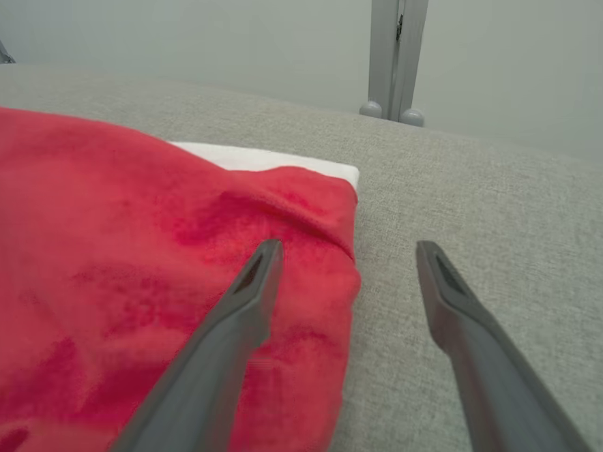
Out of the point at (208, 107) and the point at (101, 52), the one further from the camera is the point at (101, 52).
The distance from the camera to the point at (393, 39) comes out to 474 millimetres.
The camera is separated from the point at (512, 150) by 236 millimetres.
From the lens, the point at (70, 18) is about 729 millimetres away.
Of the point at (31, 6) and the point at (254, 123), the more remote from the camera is the point at (31, 6).
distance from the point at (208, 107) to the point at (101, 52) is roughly 648 millimetres
